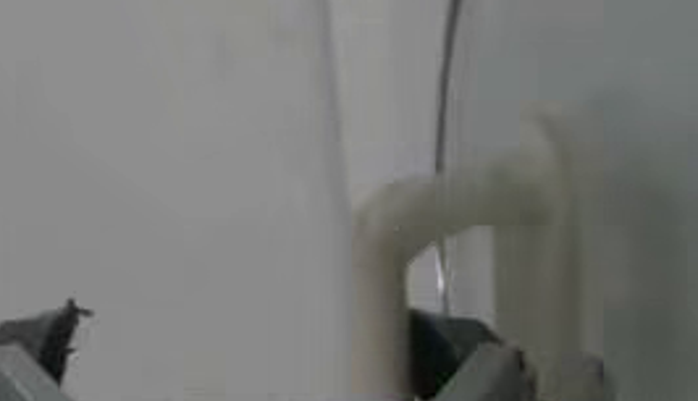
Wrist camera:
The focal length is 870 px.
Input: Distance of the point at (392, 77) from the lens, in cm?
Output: 40.9 cm.
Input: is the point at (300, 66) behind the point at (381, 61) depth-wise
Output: Yes.
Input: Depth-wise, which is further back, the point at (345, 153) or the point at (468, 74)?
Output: The point at (345, 153).
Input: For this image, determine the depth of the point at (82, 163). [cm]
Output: 51.0 cm.
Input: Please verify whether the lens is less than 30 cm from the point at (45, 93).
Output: No.
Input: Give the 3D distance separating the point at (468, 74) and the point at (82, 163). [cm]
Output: 28.5 cm.
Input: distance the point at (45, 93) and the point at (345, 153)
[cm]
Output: 18.5 cm.
